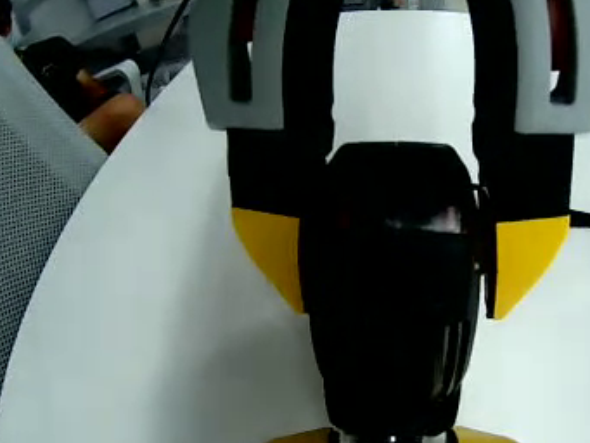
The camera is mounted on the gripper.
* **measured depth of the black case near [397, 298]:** 8.7 centimeters
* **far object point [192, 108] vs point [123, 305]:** Point [192, 108]
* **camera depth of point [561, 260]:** 14.9 centimeters
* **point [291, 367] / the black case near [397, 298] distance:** 8.2 centimeters
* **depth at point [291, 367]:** 15.0 centimeters
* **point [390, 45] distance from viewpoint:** 33.2 centimeters
